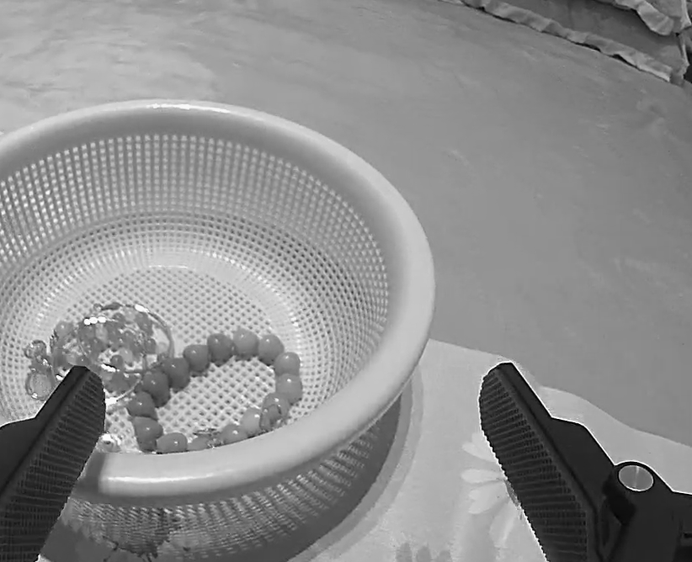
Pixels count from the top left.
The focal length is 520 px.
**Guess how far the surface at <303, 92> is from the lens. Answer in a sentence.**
The surface at <303, 92> appears at a camera distance of 47.6cm.

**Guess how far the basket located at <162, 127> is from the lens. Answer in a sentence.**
The distance from the camera to the basket located at <162, 127> is 24.9cm.

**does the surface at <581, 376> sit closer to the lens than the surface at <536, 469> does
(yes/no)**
No.

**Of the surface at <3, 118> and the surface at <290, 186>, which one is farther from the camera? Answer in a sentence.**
Depth comparison of the surface at <290, 186> and the surface at <3, 118>: the farther is the surface at <3, 118>.

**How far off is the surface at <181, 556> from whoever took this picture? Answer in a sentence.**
The surface at <181, 556> is at a depth of 16.4cm.

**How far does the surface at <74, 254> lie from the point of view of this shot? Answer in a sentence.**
Relative to the camera, the surface at <74, 254> sits at a depth of 25.0cm.

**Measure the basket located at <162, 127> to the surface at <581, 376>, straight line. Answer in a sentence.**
Between the basket located at <162, 127> and the surface at <581, 376>, the distance is 26.0cm.

